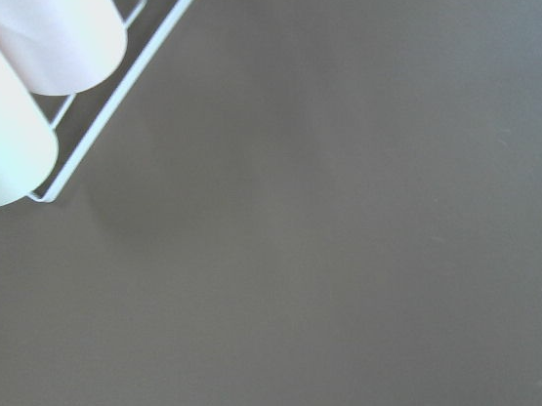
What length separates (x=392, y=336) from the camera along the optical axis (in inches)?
11.33

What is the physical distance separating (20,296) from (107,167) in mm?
96

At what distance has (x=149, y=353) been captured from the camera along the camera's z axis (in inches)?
11.19

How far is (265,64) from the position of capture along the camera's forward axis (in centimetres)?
28.9

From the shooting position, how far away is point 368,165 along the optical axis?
0.290 meters

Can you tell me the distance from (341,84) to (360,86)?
0.042 ft

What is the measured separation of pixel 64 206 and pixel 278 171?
134 millimetres

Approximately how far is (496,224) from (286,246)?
137 millimetres

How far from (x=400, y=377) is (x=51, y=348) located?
22.0 centimetres

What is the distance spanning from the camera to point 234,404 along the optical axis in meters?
0.285

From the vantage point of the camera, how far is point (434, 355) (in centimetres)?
28.8

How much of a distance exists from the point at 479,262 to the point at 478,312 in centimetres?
3.3

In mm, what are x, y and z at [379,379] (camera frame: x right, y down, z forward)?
(69, 112, 287)

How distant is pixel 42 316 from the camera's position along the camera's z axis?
283 mm

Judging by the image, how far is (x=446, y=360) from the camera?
288 millimetres

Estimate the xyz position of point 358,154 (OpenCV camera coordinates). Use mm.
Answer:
(56, -31, 290)

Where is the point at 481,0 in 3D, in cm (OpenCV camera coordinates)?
(13.8, -13.3, 29.5)

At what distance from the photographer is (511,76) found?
29.5cm
